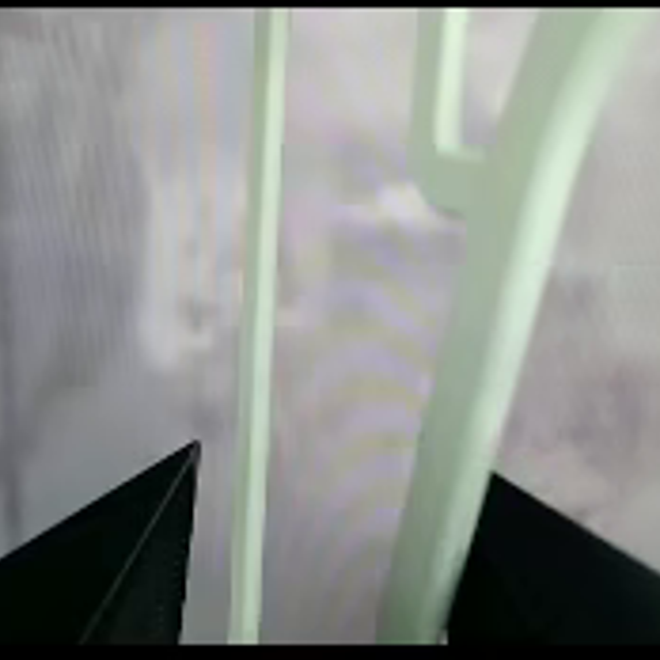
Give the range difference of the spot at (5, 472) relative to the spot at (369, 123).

31 mm.

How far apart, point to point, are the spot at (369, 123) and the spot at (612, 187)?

53 mm.

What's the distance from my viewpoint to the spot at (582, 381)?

198 mm.

